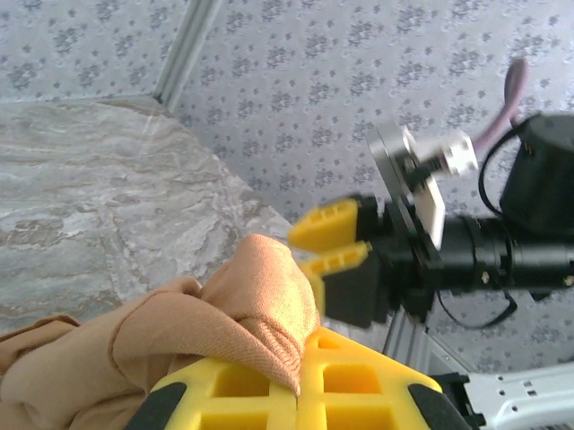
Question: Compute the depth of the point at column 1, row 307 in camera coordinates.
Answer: 34.9 centimetres

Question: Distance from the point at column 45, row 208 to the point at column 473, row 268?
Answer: 49.0 centimetres

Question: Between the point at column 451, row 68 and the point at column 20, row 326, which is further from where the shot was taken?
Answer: The point at column 451, row 68

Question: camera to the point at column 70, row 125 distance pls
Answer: 57.5 centimetres

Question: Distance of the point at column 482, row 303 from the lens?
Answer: 68.7 centimetres

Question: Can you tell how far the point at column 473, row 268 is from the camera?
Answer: 23.8 centimetres

